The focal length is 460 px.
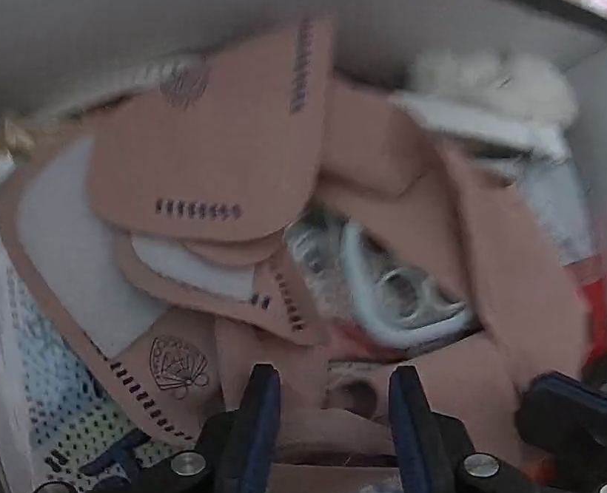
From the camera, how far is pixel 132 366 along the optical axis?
0.128 m

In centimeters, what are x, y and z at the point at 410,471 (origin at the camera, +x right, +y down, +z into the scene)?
(2.1, 4.4, 8.0)

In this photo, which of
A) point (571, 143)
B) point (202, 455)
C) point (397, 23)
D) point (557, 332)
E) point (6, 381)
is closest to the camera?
point (202, 455)

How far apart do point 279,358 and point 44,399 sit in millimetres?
78

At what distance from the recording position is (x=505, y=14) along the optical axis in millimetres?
170

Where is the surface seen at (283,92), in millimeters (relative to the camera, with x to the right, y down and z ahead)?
(-7, -52, 146)

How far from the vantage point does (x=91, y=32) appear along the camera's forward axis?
0.138m

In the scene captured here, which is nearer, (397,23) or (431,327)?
(431,327)

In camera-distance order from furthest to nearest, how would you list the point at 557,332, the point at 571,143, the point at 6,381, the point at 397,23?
the point at 571,143, the point at 397,23, the point at 557,332, the point at 6,381

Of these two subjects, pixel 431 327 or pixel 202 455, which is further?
pixel 431 327

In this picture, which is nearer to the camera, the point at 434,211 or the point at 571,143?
the point at 434,211

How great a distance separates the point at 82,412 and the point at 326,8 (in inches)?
6.47

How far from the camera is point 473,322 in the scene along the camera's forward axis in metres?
0.141

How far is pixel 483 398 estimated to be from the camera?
12.7cm

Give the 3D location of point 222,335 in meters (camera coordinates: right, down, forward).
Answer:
(-0.024, 0.026, 0.132)

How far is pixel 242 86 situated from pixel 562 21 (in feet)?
0.522

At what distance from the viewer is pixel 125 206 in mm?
135

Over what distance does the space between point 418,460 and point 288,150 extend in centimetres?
9.9

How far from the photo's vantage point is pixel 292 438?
11.9 centimetres

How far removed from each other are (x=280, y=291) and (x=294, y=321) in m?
0.010

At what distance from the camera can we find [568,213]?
210 mm

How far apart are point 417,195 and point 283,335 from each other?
0.210 feet

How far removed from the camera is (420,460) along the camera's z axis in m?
0.077
